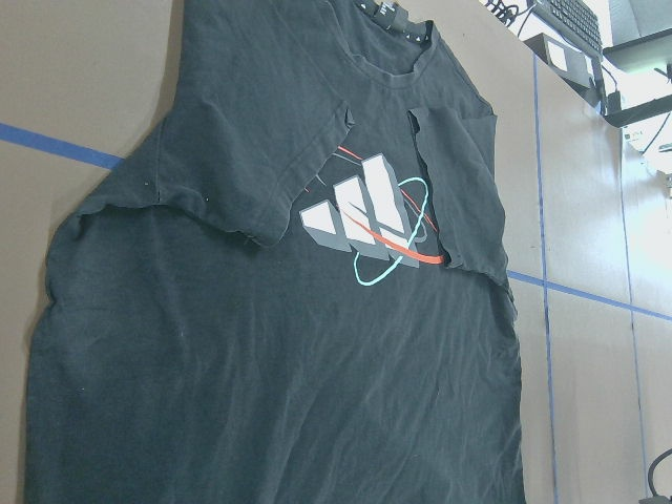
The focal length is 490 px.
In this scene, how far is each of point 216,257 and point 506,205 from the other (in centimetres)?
47.9

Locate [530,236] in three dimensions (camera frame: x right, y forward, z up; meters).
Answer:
(0.294, 0.740, 0.027)

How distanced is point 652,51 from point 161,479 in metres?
1.17

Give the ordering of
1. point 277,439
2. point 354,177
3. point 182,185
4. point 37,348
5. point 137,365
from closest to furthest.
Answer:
1. point 37,348
2. point 137,365
3. point 182,185
4. point 277,439
5. point 354,177

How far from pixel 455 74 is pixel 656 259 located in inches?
34.67

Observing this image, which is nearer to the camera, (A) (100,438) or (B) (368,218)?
(A) (100,438)

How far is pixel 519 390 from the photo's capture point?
2.058 feet

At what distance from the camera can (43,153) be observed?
11.71 inches

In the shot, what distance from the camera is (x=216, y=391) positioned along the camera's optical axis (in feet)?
1.14

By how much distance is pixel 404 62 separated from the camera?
22.25 inches

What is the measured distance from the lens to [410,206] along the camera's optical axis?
21.10 inches

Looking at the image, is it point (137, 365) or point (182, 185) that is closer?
point (137, 365)

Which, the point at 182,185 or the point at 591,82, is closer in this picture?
the point at 182,185

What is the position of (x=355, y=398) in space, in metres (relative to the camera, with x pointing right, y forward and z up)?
(0.017, 0.438, -0.129)

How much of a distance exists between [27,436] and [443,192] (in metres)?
0.46

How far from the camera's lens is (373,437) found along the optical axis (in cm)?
44.7

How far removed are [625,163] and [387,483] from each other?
1.01 meters

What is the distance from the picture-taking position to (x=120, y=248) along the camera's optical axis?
1.044 ft

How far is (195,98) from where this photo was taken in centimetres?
35.7

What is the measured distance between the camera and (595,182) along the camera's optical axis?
968 mm

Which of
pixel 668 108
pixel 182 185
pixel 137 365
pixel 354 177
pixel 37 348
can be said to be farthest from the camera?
pixel 668 108

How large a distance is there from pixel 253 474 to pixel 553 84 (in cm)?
83.6

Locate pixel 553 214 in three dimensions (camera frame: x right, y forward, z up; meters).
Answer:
(0.360, 0.808, 0.066)
